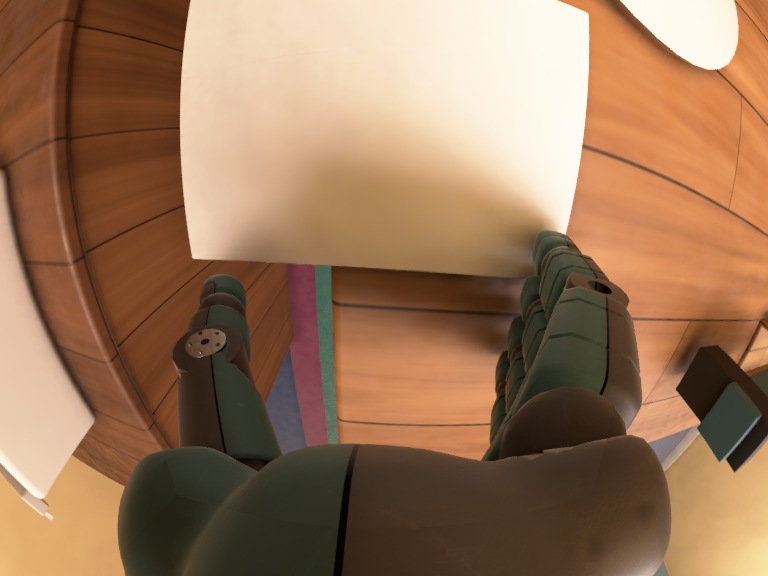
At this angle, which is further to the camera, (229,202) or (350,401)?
(350,401)

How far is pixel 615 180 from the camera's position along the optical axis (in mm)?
153

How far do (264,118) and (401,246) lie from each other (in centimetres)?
10.5

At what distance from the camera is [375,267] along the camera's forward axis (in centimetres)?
17.7

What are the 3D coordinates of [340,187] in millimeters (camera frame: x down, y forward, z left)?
(-54, 156, 23)

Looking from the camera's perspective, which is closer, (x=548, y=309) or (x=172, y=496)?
(x=172, y=496)

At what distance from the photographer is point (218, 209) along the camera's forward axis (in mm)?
161

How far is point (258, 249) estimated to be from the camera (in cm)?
17.3

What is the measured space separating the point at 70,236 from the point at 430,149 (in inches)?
12.74

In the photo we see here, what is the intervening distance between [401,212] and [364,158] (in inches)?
1.39

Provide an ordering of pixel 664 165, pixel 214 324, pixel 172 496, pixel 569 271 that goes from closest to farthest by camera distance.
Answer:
pixel 172 496, pixel 569 271, pixel 214 324, pixel 664 165

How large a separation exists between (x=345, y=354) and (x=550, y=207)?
6.63 inches

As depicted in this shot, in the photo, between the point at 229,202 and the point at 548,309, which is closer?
the point at 548,309

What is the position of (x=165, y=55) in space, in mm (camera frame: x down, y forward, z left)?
(-310, 248, 291)

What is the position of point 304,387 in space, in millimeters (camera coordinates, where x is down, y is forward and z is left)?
(418, 1211, 334)

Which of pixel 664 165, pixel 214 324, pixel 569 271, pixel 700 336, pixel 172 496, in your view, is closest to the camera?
pixel 172 496

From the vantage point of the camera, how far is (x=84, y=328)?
215mm

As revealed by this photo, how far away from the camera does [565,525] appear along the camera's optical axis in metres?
0.024

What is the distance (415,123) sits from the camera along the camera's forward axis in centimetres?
14.0

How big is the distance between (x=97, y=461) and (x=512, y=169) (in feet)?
2.995

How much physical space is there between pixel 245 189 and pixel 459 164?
0.119 metres

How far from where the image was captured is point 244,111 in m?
0.136

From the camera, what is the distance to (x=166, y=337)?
36.4cm
